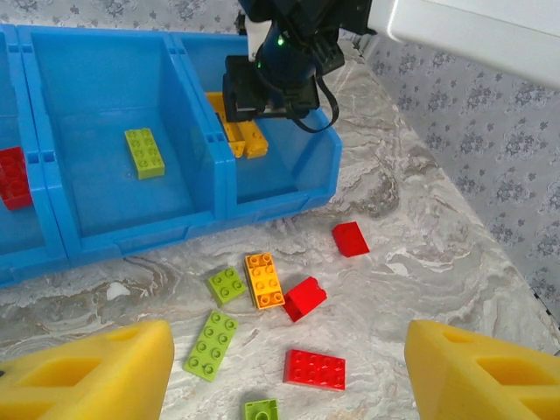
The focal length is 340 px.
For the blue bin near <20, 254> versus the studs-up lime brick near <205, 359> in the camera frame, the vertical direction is up.
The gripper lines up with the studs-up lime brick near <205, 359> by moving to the left.
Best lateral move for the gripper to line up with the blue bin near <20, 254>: left.
